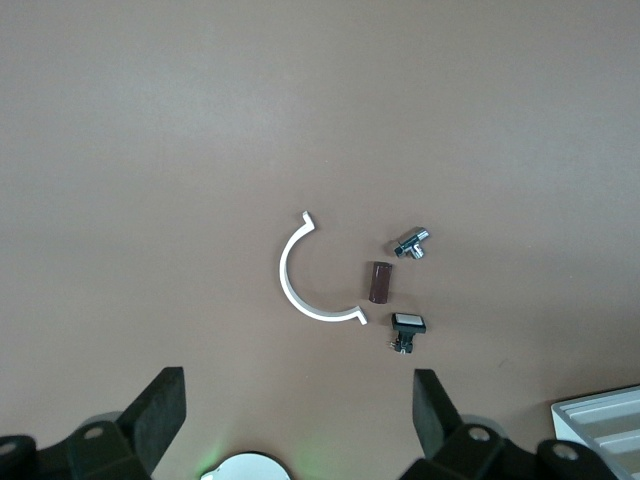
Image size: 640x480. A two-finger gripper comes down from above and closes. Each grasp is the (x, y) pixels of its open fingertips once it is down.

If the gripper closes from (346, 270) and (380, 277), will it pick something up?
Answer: No

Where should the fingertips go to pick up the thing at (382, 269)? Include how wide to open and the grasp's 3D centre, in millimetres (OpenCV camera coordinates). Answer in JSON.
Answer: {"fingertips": [[364, 279], [393, 282]], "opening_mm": 47, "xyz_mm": [89, 58, 616]}

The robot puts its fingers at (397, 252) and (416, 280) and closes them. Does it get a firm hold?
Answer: No

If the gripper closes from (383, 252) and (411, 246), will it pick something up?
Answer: No

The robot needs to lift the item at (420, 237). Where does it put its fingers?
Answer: [[403, 231], [422, 260]]

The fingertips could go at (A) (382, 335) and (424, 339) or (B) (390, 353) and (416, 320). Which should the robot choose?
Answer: A

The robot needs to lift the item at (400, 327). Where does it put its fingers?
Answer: [[382, 337], [434, 321]]

